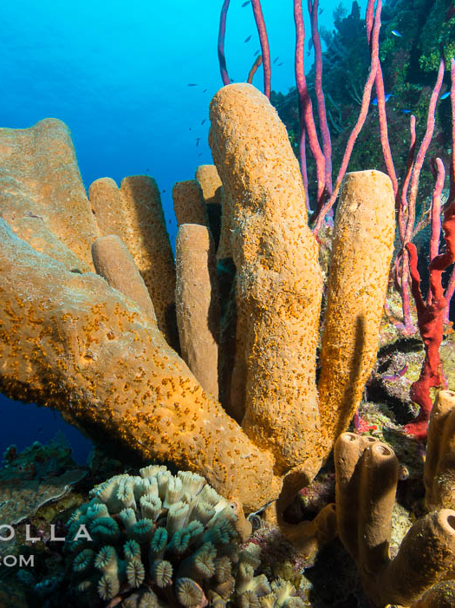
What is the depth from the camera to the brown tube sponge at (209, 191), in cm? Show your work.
Edges: (206, 164), (230, 258)
Physical size parallel to the image plane ~ 21.4 cm
Size in the image = sqrt((230 - 206)**2 + (258 - 164)**2) = 97 px
Focal length ~ 410 px
Distance from the camera = focal length * physical size / size in the image = 410 * 21.4 / 97 = 90.5 cm
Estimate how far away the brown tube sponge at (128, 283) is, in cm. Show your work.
Edges: (102, 236), (155, 324)
Physical size parallel to the image plane ~ 17.9 cm
Size in the image = sqrt((155 - 102)**2 + (324 - 236)**2) = 103 px
Distance from the camera = focal length * physical size / size in the image = 410 * 17.9 / 103 = 71.3 cm
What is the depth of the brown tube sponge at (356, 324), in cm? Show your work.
Edges: (362, 170), (329, 445)
Physical size parallel to the image plane ~ 40.6 cm
Size in the image = sqrt((362 - 329)**2 + (445 - 170)**2) = 277 px
Distance from the camera = focal length * physical size / size in the image = 410 * 40.6 / 277 = 60.1 cm
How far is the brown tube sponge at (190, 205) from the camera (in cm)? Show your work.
Edges: (190, 179), (190, 223)
Physical size parallel to the image plane ~ 9.3 cm
Size in the image = 223 - 179 = 44 px
Distance from the camera = focal length * physical size / size in the image = 410 * 9.3 / 44 = 86.7 cm
